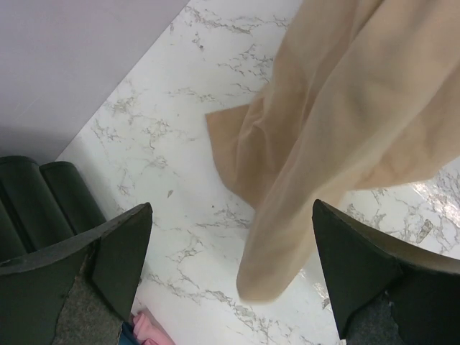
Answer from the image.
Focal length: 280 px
Looking at the image, is the cloth @ <342, 136> situated on the gripper's left or right? Reply in plain English.

Horizontally, the cloth @ <342, 136> is offset from the gripper to the right.

How far forward of the tool tip is the cloth @ <342, 136>, along the tool axis? Reply in plain English.

Looking down the gripper's axis, the fingertips are behind the cloth @ <342, 136> by 3.6cm.

